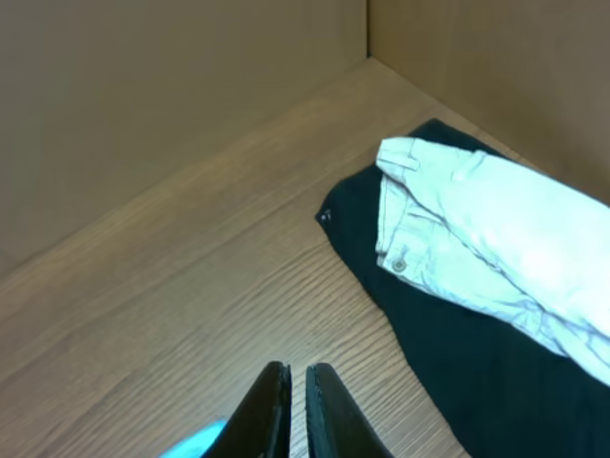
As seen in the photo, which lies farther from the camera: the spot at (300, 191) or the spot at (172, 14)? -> The spot at (300, 191)
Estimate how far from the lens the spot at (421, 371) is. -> 18.8 inches
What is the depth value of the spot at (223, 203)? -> 25.4 inches
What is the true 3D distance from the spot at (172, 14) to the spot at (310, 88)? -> 11.4 inches
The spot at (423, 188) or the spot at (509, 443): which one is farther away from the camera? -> The spot at (423, 188)
